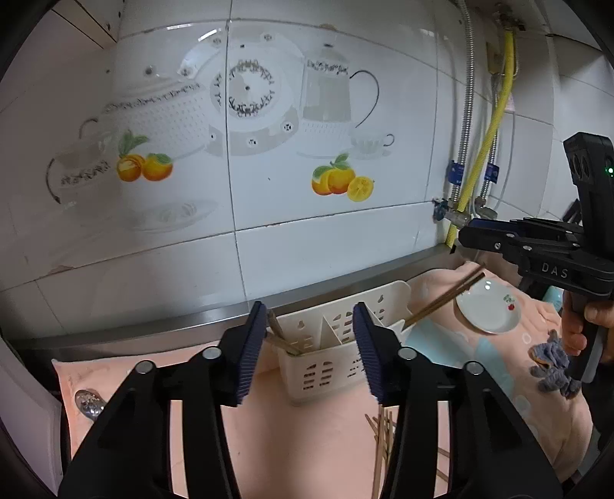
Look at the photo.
Does the tiled wall at (307, 250) or the small plate at (489, 309) sit farther from the camera?
The small plate is the farther one.
For this image, determine the depth of the surface at (491, 264).
53 centimetres or so.
Which is farther from the spot the photo was taken from, the pink cloth at (268, 441) or the surface at (149, 176)?
The pink cloth at (268, 441) is more distant.
How far from the camera would you say the surface at (301, 366) is?
I'd say 23 centimetres.
Check: the surface at (441, 110) nearer than 10 centimetres to camera?
no
what is distance of the surface at (399, 318) to the camera
34 centimetres.
Say the depth of the surface at (342, 250).
Roughly 36 centimetres from the viewpoint.
Tell me how far into the scene the surface at (477, 198) sits, measured from the camera.
The depth is 43 centimetres.
